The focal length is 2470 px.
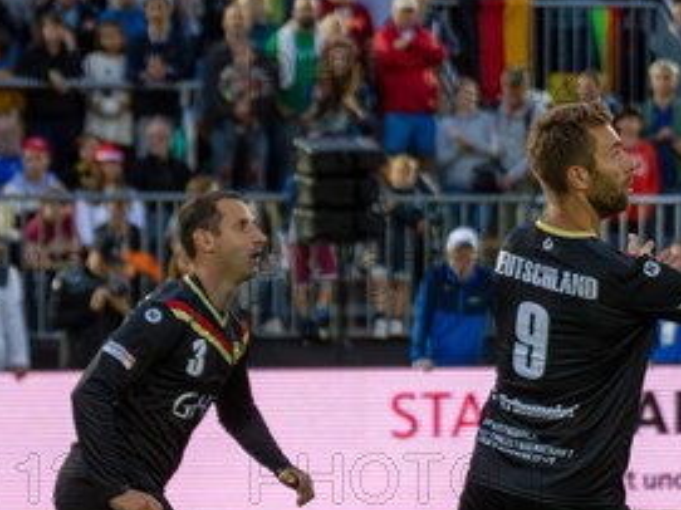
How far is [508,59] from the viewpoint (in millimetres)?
24547

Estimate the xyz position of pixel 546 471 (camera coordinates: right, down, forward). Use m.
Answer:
(0.65, 0.68, 7.74)

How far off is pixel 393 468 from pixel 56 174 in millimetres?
5116

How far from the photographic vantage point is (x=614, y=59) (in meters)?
24.9

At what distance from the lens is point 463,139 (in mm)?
22747

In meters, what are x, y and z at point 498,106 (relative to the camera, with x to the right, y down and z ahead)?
(1.51, -1.41, 23.57)

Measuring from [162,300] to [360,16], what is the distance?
46.3ft

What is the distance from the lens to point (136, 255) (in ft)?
70.5

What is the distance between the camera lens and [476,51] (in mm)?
24554

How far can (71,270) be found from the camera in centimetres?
2036

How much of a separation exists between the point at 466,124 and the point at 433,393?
4190mm

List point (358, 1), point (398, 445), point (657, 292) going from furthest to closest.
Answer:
1. point (358, 1)
2. point (398, 445)
3. point (657, 292)

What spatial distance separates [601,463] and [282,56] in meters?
14.8

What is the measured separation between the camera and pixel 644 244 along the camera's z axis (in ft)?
26.0

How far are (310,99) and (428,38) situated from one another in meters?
1.22

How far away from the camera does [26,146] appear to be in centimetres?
2148

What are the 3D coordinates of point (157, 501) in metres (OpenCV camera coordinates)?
(-0.63, 0.85, 8.52)

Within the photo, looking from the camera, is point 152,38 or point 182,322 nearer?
point 182,322

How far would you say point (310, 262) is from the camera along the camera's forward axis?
2182 centimetres

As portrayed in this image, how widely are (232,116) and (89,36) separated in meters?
1.63

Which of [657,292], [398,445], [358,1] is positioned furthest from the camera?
[358,1]

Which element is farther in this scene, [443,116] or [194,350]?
[443,116]

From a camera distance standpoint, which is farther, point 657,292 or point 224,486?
point 224,486
